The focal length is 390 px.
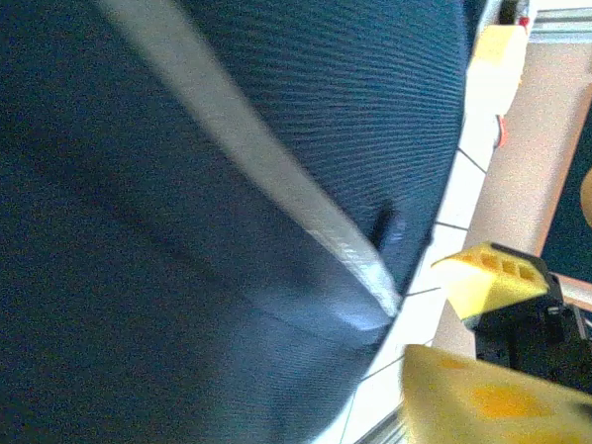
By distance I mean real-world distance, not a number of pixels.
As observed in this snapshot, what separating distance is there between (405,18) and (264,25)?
0.195ft

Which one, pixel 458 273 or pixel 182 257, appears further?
pixel 458 273

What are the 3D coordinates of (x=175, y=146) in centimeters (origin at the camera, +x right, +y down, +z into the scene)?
(-2.4, -1.5, 7.7)

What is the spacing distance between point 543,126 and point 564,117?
0.106ft

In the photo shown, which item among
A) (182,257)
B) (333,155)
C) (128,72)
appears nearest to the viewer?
(128,72)

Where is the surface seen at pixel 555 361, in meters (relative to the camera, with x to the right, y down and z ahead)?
(0.150, 0.081, 0.226)

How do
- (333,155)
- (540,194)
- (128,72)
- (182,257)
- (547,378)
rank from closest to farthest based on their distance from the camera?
(128,72) → (182,257) → (333,155) → (547,378) → (540,194)

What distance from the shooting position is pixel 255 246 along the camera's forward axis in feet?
0.33

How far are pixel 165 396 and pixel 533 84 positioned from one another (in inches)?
31.72

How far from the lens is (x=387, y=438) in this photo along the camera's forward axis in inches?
23.34

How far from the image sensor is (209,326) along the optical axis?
0.10 meters

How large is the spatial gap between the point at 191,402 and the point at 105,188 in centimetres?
5.4

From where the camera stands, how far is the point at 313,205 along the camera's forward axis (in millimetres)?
109

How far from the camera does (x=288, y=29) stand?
0.286ft

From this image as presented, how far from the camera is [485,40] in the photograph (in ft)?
1.47

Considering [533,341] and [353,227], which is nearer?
[353,227]

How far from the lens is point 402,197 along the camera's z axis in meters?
0.15

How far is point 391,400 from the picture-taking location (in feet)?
1.92

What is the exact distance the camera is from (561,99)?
664 millimetres

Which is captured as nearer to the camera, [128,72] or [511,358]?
[128,72]

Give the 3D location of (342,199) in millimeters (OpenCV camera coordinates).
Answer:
(14, -7, 117)

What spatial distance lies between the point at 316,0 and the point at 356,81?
0.03 metres

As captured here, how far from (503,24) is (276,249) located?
1.756 ft
